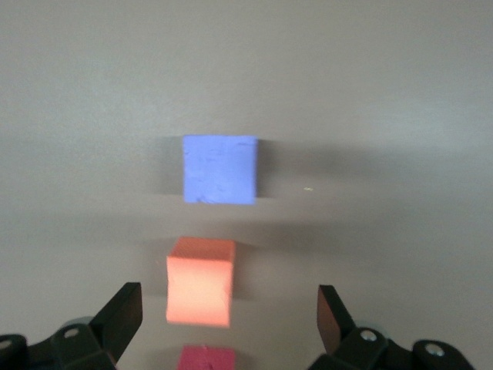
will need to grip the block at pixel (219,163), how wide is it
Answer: Approximately 60 mm.
